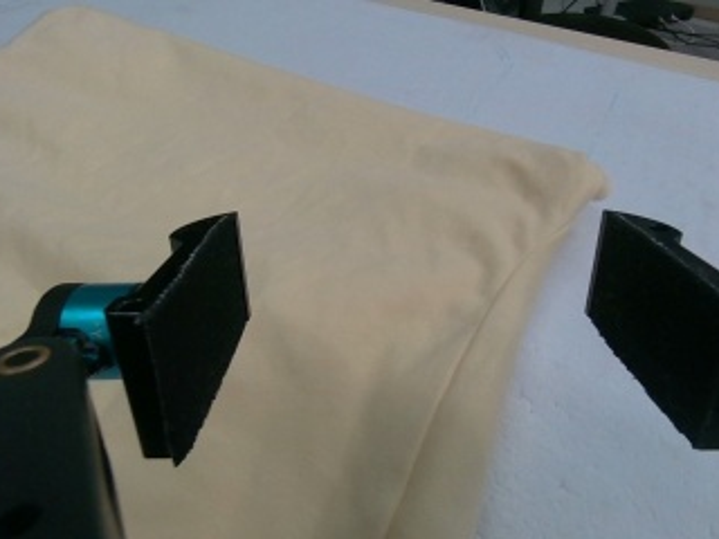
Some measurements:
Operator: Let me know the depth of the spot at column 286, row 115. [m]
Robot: 0.271 m.
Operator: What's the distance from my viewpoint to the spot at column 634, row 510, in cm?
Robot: 14.4 cm.
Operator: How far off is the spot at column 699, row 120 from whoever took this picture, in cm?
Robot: 28.5 cm.
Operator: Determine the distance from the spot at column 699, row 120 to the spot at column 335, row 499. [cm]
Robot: 29.9 cm.
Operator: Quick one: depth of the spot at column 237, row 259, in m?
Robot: 0.112 m.
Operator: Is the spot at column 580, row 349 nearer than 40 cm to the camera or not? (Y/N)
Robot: Y.
